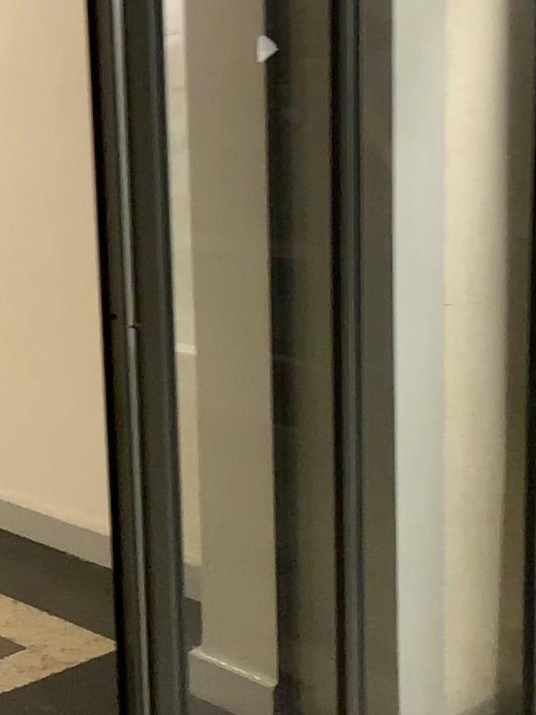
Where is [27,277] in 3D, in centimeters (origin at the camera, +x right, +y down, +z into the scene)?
(-84, -28, 480)

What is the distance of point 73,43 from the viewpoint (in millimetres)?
4537

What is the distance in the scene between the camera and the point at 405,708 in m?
3.15

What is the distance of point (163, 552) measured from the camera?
308 centimetres

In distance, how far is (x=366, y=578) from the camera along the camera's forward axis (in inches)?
117

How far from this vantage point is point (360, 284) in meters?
2.80

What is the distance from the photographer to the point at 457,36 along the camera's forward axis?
2.83 meters

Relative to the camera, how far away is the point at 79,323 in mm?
4762

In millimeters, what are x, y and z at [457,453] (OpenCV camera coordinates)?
(420, 215, 3109)

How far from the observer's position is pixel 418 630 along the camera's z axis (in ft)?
10.3

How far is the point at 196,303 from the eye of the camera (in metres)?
3.34
